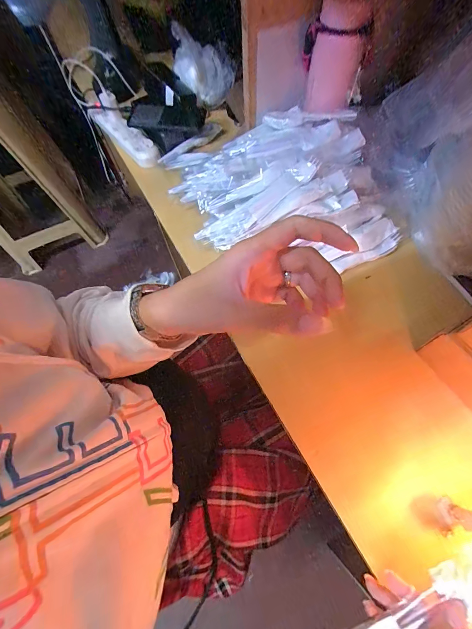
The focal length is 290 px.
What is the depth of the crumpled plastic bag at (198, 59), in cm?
65.0
